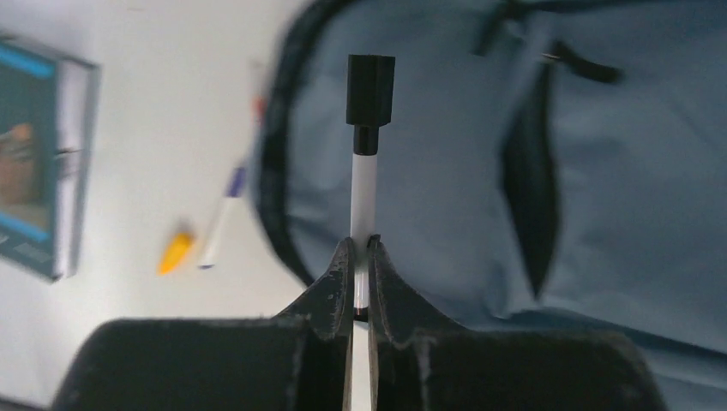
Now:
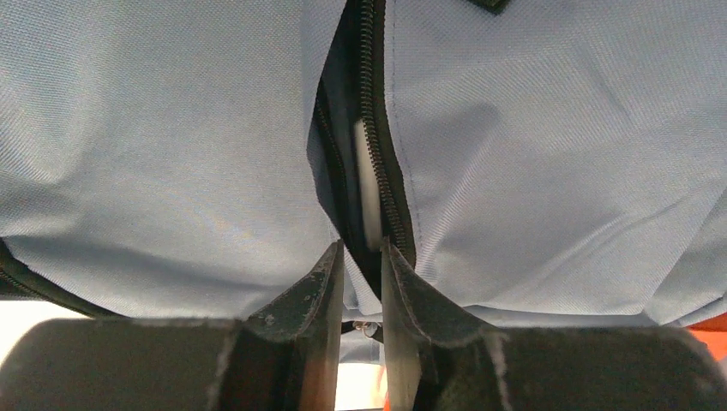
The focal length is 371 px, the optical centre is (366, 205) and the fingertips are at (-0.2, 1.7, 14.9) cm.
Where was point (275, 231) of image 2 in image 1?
[461, 228]
